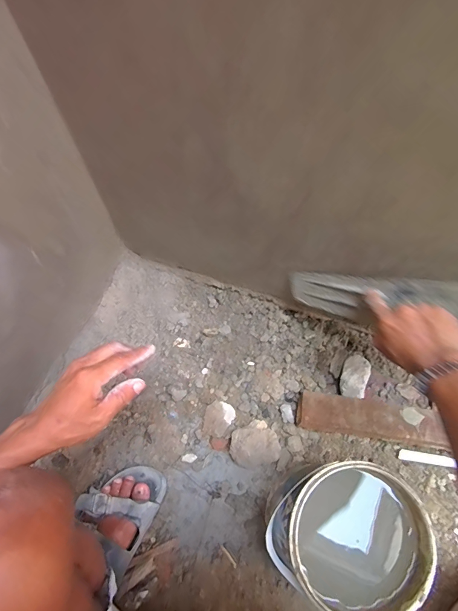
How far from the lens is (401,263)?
19.53 inches

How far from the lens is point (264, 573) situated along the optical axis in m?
0.539

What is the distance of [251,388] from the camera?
655mm

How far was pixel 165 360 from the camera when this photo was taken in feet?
2.224

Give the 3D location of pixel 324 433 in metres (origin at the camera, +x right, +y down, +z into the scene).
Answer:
(0.176, 0.238, 0.640)

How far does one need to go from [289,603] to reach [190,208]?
631 millimetres

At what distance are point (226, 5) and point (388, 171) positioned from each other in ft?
0.668

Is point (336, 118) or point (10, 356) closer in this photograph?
point (336, 118)

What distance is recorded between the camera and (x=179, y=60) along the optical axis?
0.346 m

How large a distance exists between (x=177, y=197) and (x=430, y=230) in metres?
0.326

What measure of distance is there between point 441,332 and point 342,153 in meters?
0.225

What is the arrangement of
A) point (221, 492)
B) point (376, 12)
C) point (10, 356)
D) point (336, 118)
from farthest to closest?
point (221, 492)
point (10, 356)
point (336, 118)
point (376, 12)

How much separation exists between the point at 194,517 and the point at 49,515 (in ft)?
1.389

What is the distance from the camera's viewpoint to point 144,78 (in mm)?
373

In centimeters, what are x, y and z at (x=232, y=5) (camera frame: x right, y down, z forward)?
(0.2, -22.5, 29.5)

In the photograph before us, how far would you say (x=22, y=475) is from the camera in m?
0.254

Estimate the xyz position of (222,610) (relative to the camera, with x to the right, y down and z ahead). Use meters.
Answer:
(-0.010, 0.483, 0.514)

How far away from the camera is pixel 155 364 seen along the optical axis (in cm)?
67.3

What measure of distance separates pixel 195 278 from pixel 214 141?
34.9cm

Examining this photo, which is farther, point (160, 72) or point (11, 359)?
point (11, 359)

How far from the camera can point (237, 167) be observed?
0.430m

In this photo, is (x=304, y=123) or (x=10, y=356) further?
(x=10, y=356)

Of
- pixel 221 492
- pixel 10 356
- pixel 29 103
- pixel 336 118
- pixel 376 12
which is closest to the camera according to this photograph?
pixel 376 12
